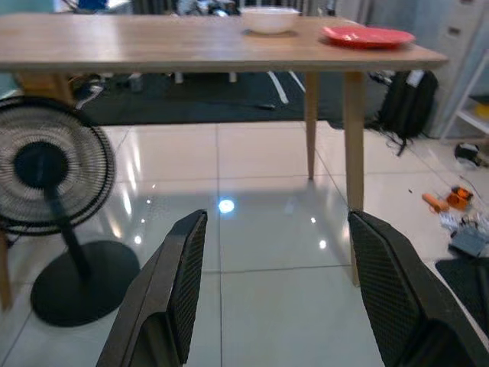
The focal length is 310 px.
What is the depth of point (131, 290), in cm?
7.3
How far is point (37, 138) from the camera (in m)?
0.694
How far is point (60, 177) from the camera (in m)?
0.712
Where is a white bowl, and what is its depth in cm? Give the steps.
Location: (268, 20)
Opposite edges: (243, 20), (296, 20)
Span in the image = 296 - 243 = 53 px
True span ≈ 13.0 cm
Depth = focal length * true span / span in the image = 310 * 13.0 / 53 = 76.0 cm
